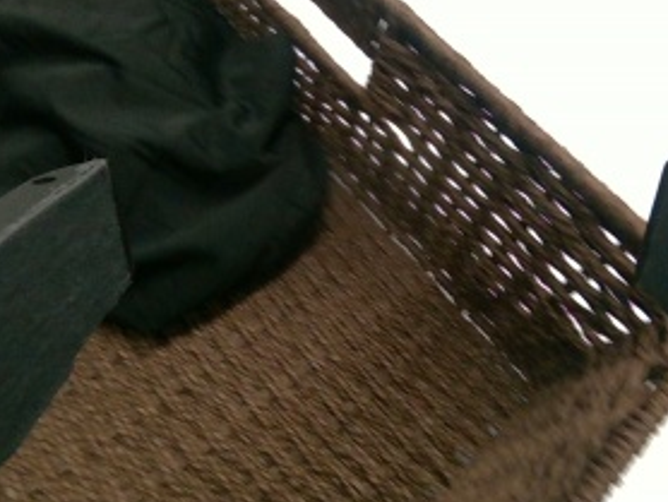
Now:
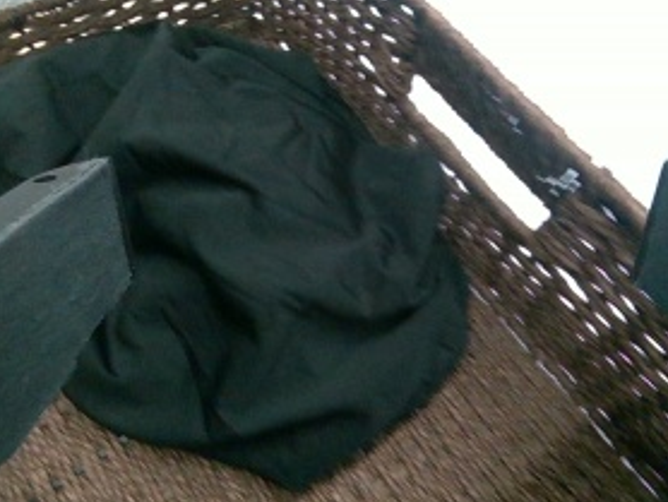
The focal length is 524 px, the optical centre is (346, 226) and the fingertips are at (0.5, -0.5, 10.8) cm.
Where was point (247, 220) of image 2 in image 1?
[108, 88]
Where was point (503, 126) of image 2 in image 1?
out of view
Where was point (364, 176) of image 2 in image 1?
[228, 67]
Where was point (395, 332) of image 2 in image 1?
[247, 191]
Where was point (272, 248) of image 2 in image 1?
[130, 110]
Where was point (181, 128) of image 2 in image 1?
[47, 11]
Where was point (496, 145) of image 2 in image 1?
[323, 3]
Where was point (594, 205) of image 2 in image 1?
[398, 38]
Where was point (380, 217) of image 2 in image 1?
[239, 96]
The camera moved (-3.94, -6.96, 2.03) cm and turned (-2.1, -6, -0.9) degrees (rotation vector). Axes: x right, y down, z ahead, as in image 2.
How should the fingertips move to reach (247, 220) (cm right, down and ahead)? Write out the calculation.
Same point in image 1: (108, 88)
Lens distortion: small
Corrected for the turn = (108, 88) rotated by (2.1, 6, 0.9) degrees = (172, 70)
Parallax in y = 70 - 220 = -150 px
Pixels from centre = 70 - 226 = -156 px
Depth = (focal length × move down - pixels from centre × move ahead) / parallax = (524 × (-6.96) - (-156) × 2.03) / (-150) = (-3647.04 - (-316.68)) / (-150) = -3330.36 / (-150) = 22.2 cm
Right of the camera = (x - centre x) × depth / focal length = (247 - 346) × 22.2 / 524 = -4.2 cm
Down from the camera = (y - centre y) × depth / focal length = (220 - 226) × 22.2 / 524 = -0.3 cm
From the fingertips = (right, down, depth) - fingertips = (-4.2, -0.3, 22.2) - (0.5, -0.5, 10.8) = (-4.7, 0.2, 11.4) cm
Between the fingers? no
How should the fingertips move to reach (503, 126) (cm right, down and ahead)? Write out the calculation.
Same point in image 1: out of view, so can't triangulate
Estimated depth ≈ 18.9 cm
Right of the camera = (x - centre x) × depth / focal length = (503 - 346) × 18.9 / 524 = 5.7 cm
Down from the camera = (y - centre y) × depth / focal length = (126 - 226) × 18.9 / 524 = -3.6 cm
From the fingertips = (right, down, depth) - fingertips = (5.7, -3.6, 18.9) - (0.5, -0.5, 10.8) = (5.2, -3.1, 8.1) cm
Between the fingers? no
